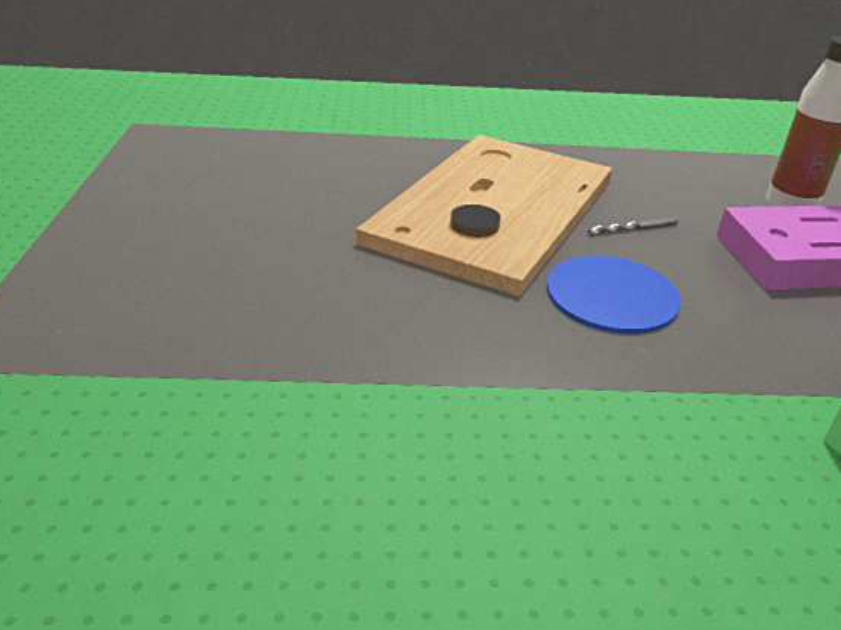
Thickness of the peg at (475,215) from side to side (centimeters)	3.7
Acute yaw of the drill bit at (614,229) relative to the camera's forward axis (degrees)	70
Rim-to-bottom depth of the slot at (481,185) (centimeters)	0.9
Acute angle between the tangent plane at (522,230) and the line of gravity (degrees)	90
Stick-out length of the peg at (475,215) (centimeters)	0.8
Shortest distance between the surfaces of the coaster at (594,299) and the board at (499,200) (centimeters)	0.9
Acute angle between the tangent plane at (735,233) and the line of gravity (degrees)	1
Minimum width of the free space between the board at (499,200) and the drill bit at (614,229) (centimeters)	1.2
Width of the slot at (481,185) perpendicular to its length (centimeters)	1.4
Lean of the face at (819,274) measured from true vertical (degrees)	0
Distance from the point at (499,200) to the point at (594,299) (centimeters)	13.3
